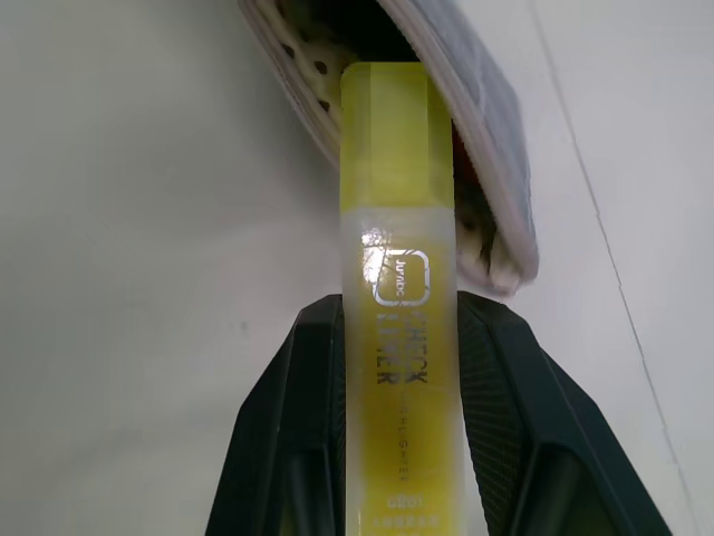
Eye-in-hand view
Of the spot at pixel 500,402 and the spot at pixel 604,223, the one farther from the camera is the spot at pixel 604,223.
